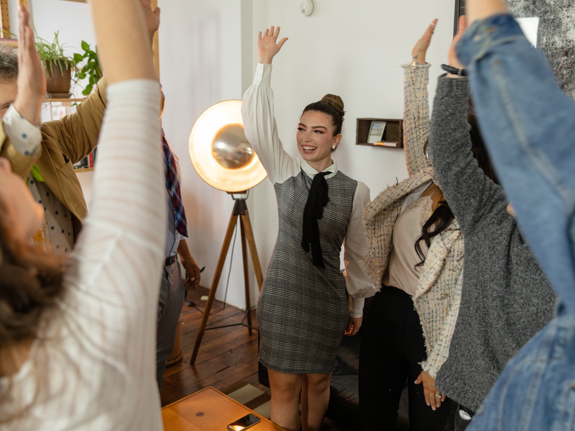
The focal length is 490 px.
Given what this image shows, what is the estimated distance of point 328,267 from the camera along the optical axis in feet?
6.61

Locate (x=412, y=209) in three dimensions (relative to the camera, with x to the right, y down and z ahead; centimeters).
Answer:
(44, -2, 175)

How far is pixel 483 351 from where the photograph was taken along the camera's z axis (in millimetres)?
1097

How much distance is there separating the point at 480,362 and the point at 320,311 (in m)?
0.94

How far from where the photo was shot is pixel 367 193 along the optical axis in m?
2.05

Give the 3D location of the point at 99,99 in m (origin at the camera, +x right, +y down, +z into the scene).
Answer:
(-0.53, -0.33, 1.38)

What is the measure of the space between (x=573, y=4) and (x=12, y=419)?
248 centimetres

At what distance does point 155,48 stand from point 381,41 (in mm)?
1240

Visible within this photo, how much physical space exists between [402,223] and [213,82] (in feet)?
7.33

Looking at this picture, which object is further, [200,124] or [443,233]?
[200,124]

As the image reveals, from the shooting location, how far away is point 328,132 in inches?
82.3

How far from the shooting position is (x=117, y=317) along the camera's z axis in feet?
1.58

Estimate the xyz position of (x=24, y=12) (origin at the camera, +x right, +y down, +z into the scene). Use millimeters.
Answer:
(-398, -307, 737)

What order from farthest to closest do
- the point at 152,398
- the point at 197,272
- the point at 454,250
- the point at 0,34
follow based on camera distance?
the point at 0,34
the point at 197,272
the point at 454,250
the point at 152,398

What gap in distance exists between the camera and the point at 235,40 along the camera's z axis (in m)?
3.31

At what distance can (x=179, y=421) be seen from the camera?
165 centimetres

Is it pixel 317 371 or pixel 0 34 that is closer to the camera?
pixel 317 371

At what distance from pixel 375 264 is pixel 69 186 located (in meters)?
1.08

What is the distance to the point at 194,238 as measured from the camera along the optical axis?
13.1ft

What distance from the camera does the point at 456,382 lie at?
1.16 m

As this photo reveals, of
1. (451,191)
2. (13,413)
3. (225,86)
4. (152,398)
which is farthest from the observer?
(225,86)

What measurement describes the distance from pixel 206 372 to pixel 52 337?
2532 mm

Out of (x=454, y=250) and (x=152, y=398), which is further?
(x=454, y=250)
